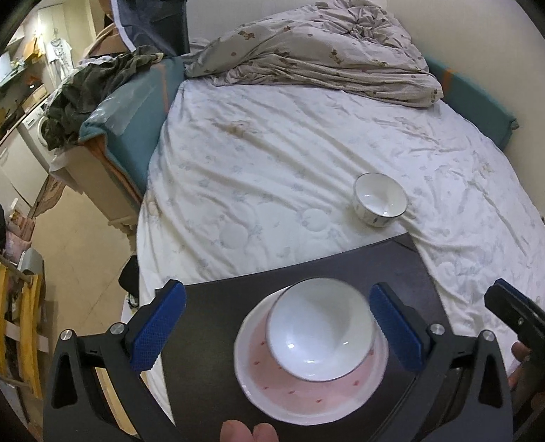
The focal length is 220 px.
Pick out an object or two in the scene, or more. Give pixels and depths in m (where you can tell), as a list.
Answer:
- black mat (219, 322): 0.291 m
- teal cushion (134, 111): 0.376 m
- pink strawberry-print plate (310, 391): 0.213 m
- crumpled beige blanket (310, 56): 0.718 m
- floor (86, 261)

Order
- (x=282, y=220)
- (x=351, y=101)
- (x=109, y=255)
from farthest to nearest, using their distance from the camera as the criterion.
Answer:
(x=109, y=255)
(x=351, y=101)
(x=282, y=220)

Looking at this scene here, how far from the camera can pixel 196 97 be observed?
0.747 meters

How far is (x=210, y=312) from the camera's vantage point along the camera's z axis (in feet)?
0.984

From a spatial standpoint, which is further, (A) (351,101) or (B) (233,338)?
(A) (351,101)

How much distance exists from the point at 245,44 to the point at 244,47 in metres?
0.012

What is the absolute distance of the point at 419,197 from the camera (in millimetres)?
401

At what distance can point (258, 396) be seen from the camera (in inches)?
7.72

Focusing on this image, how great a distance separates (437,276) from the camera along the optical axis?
1.015ft

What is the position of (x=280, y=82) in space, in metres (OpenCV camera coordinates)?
(0.033, -0.598, 0.796)

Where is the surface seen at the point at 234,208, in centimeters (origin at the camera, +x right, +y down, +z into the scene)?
(-7.3, -2.4, 41.4)

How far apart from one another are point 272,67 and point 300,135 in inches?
20.32

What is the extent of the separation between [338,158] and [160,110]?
0.574m

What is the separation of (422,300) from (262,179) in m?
0.397

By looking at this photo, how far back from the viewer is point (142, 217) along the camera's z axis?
40.1cm

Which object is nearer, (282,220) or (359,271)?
(359,271)

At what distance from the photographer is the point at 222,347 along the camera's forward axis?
0.883 ft

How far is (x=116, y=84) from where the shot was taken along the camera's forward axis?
0.373 m
